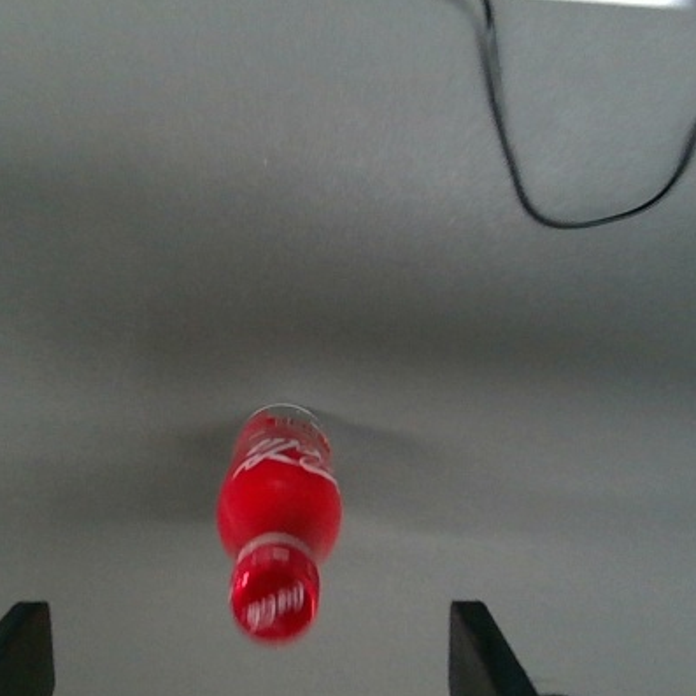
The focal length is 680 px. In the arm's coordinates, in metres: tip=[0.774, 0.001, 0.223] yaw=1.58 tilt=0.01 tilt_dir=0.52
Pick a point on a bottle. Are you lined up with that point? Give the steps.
Bottle: pixel (279, 521)
Spot straight below the gripper: (260, 487)
Error right in the picture ≈ 0.007 m
Error up in the picture ≈ -0.009 m
Picture right, in the arm's axes = (cos(yaw), sin(yaw)) = (cos(1.58), sin(1.58)) = (-0.009, 1.000)
Picture up, in the arm's axes = (-sin(yaw), cos(yaw)) = (-1.000, -0.009)
Move = error right × picture right + error up × picture up = 0.007 × (-0.009, 1.000) + (-0.009) × (-1.000, -0.009) = (0.009, 0.007) m
Goal = tip + move = (0.774, 0.001) + (0.009, 0.007) = (0.783, 0.008) m
Length of the move = √(0.009² + 0.007²) = 0.011 m
Lined up (within 0.02 m)? 0.011 < 0.02, so yes
